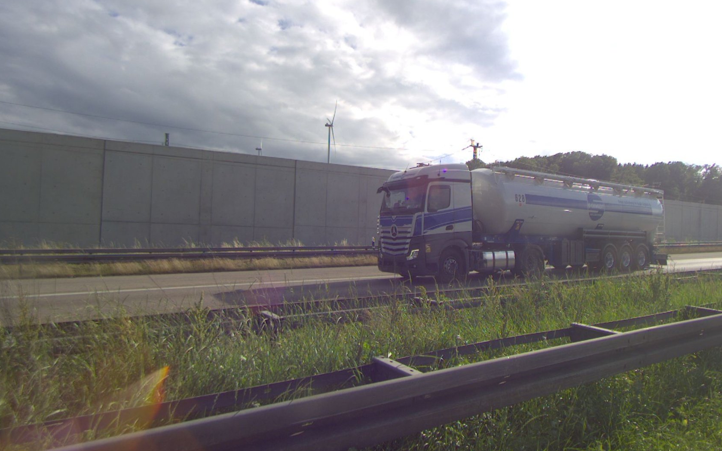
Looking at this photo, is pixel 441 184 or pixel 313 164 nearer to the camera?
pixel 441 184

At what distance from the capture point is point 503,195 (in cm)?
1572

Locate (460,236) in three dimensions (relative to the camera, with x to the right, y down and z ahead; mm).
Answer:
(3204, 327, 13524)

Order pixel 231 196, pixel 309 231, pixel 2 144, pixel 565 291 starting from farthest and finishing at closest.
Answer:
pixel 309 231
pixel 231 196
pixel 2 144
pixel 565 291

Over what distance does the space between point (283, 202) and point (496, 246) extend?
14.7m

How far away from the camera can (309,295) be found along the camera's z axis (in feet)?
32.1

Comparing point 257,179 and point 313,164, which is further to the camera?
point 313,164

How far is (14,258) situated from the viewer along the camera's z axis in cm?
1443

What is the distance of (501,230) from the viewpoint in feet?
51.7

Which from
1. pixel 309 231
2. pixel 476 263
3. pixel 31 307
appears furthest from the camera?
pixel 309 231

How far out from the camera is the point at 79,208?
67.1ft

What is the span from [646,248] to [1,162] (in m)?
29.5

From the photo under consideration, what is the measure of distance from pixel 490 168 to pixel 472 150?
50.6 metres

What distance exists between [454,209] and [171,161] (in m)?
16.0

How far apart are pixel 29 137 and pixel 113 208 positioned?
451cm

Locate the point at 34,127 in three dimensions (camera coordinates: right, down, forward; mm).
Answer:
(-14915, -4298, 19482)

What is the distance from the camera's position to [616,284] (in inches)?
261

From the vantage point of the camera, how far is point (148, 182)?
2196cm

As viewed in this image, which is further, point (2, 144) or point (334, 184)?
point (334, 184)

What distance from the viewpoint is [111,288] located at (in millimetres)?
10613

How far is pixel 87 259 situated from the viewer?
1554 cm

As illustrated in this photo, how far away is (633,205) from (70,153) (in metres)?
26.3

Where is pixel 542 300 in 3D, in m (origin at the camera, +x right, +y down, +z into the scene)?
(2.52, 1.00, 5.85)
